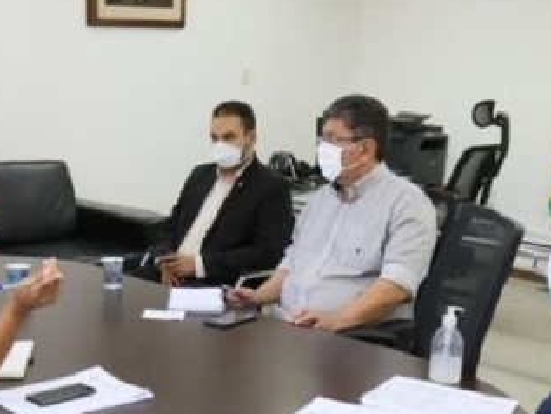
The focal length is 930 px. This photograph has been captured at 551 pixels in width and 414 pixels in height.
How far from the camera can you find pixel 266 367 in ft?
6.96

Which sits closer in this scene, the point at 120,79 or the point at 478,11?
the point at 120,79

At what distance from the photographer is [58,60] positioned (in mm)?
5377

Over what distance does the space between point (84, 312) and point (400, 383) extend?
0.96m

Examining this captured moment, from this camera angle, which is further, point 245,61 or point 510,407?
point 245,61

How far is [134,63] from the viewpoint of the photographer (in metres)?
5.78

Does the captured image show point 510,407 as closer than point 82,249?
Yes

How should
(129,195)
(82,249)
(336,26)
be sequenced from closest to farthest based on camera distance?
(82,249) → (129,195) → (336,26)

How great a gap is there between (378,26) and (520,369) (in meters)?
3.46

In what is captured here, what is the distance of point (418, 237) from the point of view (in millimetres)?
2825

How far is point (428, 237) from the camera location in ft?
9.31

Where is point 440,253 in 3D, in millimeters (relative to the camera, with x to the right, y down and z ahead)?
(462, 133, 2669)

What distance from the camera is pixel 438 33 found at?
6.96m

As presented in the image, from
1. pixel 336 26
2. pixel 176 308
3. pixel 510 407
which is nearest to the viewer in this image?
pixel 510 407

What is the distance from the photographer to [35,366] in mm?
2077

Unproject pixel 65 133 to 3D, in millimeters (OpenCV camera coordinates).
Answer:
(-1255, -438, 5493)

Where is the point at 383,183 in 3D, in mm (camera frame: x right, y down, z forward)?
(327, -69, 2913)

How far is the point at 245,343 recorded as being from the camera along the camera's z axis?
2304 millimetres

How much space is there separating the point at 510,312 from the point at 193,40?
2.62 m

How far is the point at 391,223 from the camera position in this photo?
2.85 metres

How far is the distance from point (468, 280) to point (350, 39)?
4.99 m

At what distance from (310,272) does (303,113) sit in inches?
161

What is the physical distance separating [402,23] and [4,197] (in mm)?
3601
